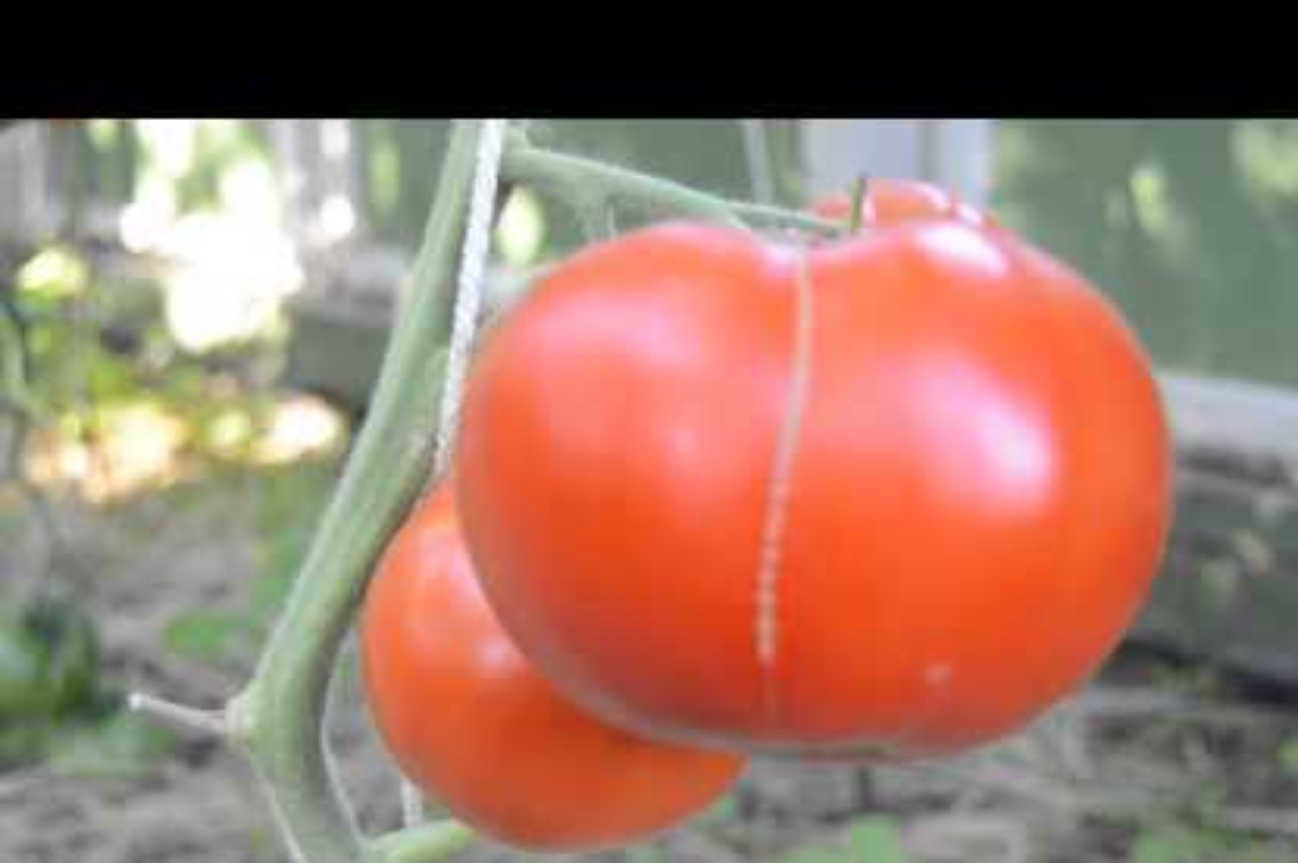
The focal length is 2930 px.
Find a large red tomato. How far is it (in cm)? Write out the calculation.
Location: (814, 489)
Edge pixels: (458, 476), (1165, 495)
Span in pixels = sqrt((1165 - 458)^2 + (495 - 476)^2) = 707 px
Real span ≈ 8.6 cm
Depth = focal length * real span / span in pixels = 2930 * 8.6 / 707 = 35.6 cm
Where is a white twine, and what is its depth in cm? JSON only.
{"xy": [445, 445], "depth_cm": 42.6}
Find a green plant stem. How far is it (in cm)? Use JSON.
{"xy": [345, 580], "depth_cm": 44.2}
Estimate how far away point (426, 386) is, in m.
0.434
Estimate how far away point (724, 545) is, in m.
0.354
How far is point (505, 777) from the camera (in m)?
0.437
